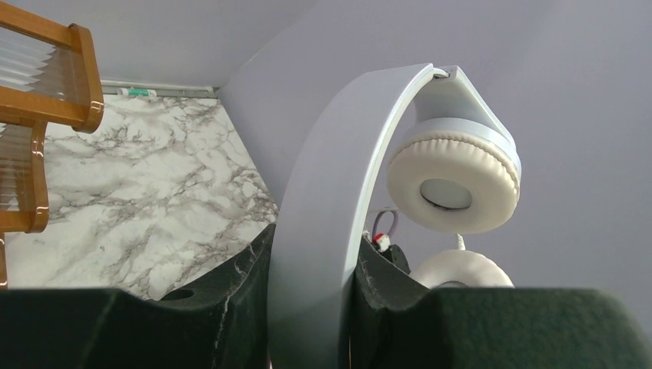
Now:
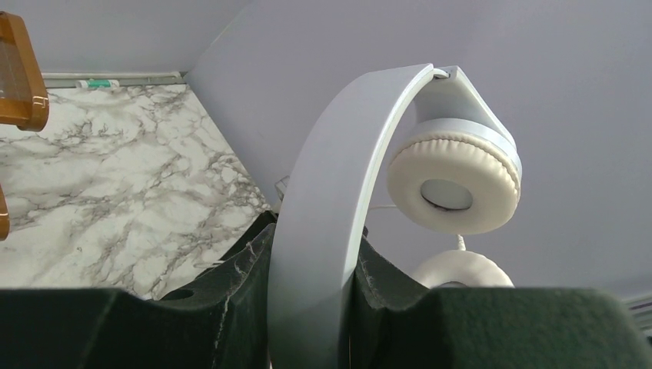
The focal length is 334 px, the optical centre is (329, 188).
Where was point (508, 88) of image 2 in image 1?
[534, 127]
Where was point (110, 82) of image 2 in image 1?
[148, 92]
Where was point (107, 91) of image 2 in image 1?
[144, 99]
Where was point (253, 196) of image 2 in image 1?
[270, 212]
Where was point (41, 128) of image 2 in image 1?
[93, 131]
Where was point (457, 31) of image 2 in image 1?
[486, 69]
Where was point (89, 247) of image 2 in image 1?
[111, 248]
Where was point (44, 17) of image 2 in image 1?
[100, 29]
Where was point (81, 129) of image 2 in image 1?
[118, 133]
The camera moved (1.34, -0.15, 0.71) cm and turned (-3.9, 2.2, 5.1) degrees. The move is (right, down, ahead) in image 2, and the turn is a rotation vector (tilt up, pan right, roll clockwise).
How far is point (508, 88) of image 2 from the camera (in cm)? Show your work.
Same point in image 1: (534, 127)
Lens distortion: small
With the camera's turn undone = (534, 127) rotated by (3.9, -2.2, -5.1) degrees = (513, 87)
Parallax in x = 513 - 508 = 5 px, too small to triangulate
Depth by eye ≈ 65.8 cm
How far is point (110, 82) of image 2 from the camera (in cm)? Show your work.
Same point in image 1: (148, 92)
Lens distortion: small
With the camera's turn undone = (148, 92) rotated by (3.9, -2.2, -5.1) degrees = (118, 82)
Parallax in x = 118 - 110 = 8 px, too small to triangulate
Depth by eye ≈ 70.0 cm
